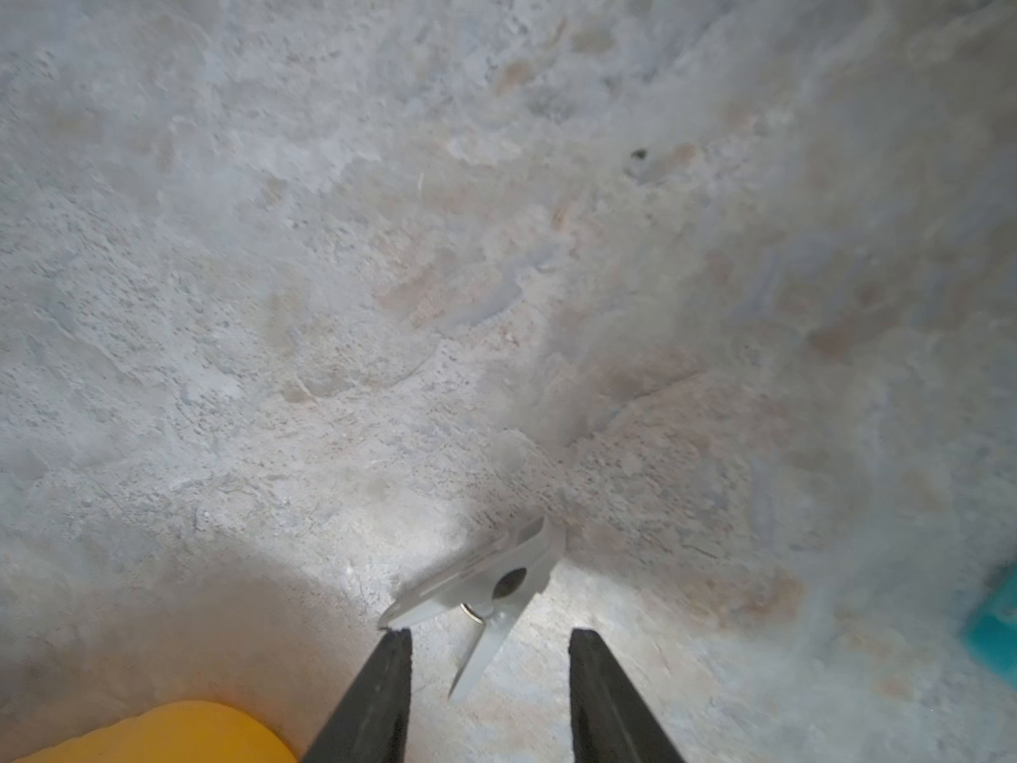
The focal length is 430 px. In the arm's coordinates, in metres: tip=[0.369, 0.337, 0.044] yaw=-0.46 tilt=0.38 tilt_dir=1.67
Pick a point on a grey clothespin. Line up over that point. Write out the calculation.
Grey clothespin: pixel (531, 557)
Spot straight below the gripper: (513, 580)
Offset right in the picture: about 0.005 m
Offset up in the picture: about 0.007 m
Picture right, in the arm's axes = (cos(yaw), sin(yaw)) = (cos(-0.46), sin(-0.46)) = (0.896, -0.444)
Picture up, in the arm's axes = (-sin(yaw), cos(yaw)) = (0.444, 0.896)
Move = offset right * picture right + offset up * picture up = 0.005 * (0.896, -0.444) + 0.007 * (0.444, 0.896) = (0.008, 0.004) m
New position = tip + move = (0.369, 0.337) + (0.008, 0.004) = (0.377, 0.341) m
Length of the move = sqrt(0.008^2 + 0.004^2) = 0.009 m
Already lined up (within 0.02 m)? 0.009 < 0.02, so yes
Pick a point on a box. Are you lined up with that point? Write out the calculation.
Box: pixel (161, 732)
Spot straight below the gripper: (513, 580)
Offset right in the picture: about -0.105 m
Offset up in the picture: about -0.050 m
Picture right, in the arm's axes = (cos(yaw), sin(yaw)) = (cos(-0.46), sin(-0.46)) = (0.896, -0.444)
Picture up, in the arm's axes = (-sin(yaw), cos(yaw)) = (0.444, 0.896)
Move = offset right * picture right + offset up * picture up = -0.105 * (0.896, -0.444) + (-0.050) * (0.444, 0.896) = (-0.116, 0.002) m
New position = tip + move = (0.369, 0.337) + (-0.116, 0.002) = (0.253, 0.339) m
Length of the move = sqrt((-0.116)^2 + 0.002^2) = 0.116 m
Lined up (within 0.02 m)? 0.116 >= 0.02, so no
